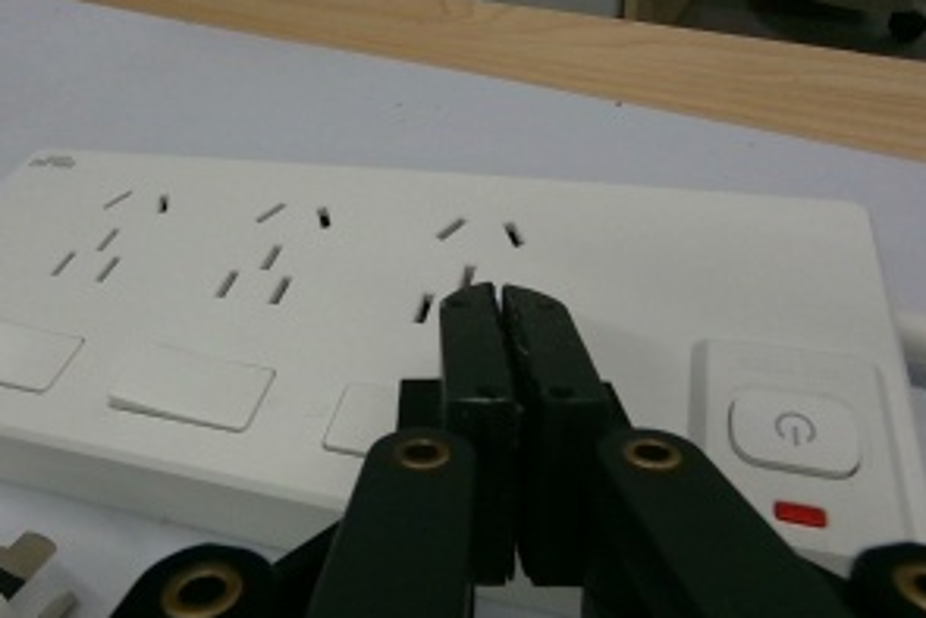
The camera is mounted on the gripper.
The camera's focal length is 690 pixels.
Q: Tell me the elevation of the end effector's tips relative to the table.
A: ~1.4 inches.
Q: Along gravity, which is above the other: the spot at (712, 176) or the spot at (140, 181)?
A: The spot at (140, 181).
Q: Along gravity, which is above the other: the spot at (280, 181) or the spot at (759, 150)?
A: The spot at (280, 181).
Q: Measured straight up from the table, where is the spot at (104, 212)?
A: ~1.0 inches.
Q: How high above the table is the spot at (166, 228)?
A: ~1.0 inches.
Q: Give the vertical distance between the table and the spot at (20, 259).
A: ~1.0 inches.
